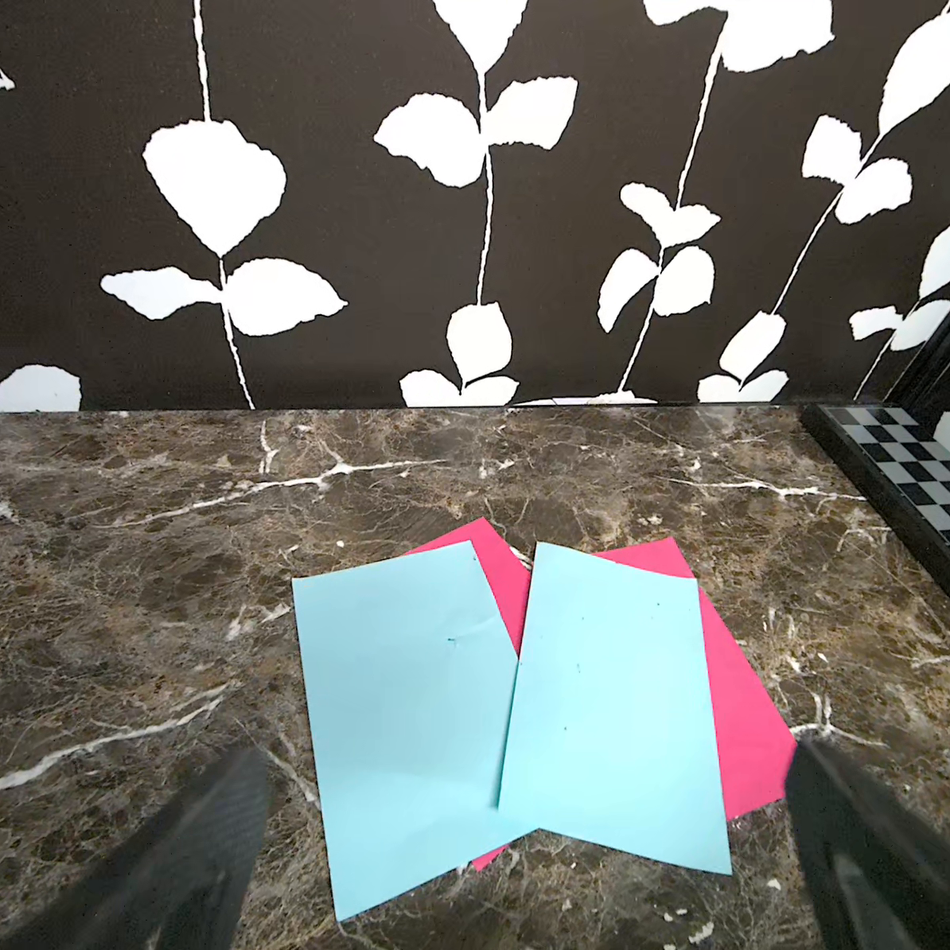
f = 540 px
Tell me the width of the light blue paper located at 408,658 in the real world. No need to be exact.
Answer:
13 centimetres
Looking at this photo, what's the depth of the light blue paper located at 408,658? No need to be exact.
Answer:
39 centimetres
